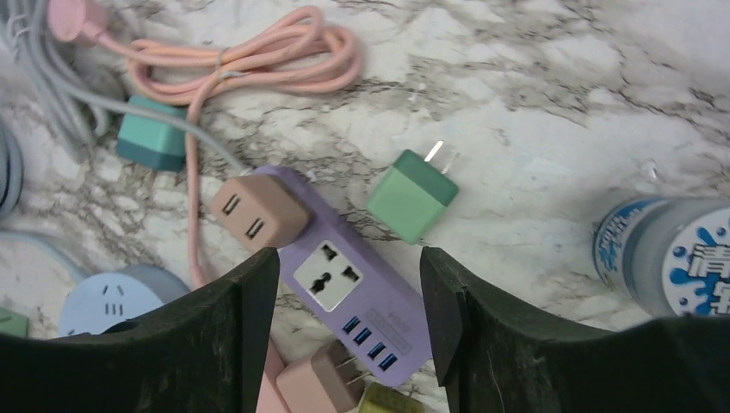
Suppose a hand presses on the camera-view right side of the blue round socket hub and shoves it sideways; will the blue round socket hub go toward the gripper or away from the gripper?
Away from the gripper.
To approach the purple power strip from the side away from the blue round socket hub, do I come in from the right or left, in the camera view?
Right.
If you edit the photo so the plug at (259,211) and the purple power strip trade places, would the purple power strip then be on the right or left of the plug?
Left.
After swapping the positions of the green cube at (414,194) and the plug in an editor, which side of the plug is the green cube at (414,194) on, left or right?
Left.
